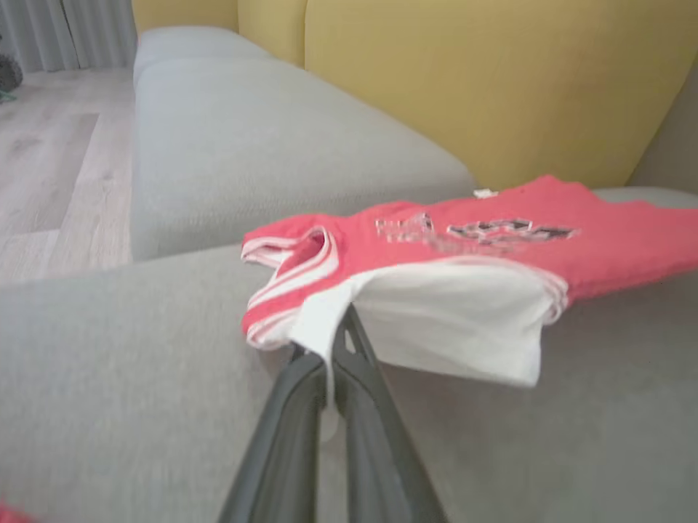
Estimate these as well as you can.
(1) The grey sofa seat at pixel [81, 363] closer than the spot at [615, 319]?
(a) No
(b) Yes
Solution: (b)
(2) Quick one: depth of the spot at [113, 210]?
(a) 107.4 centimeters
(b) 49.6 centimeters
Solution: (a)
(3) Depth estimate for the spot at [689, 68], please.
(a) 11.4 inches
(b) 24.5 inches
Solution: (b)
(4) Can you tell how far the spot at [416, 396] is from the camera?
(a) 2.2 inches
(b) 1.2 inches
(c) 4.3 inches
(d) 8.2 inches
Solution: (d)
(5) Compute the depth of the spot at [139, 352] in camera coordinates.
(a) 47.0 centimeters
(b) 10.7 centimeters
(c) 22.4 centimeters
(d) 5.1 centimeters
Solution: (c)
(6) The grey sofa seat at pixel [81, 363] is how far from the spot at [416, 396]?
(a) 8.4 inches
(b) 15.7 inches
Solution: (a)
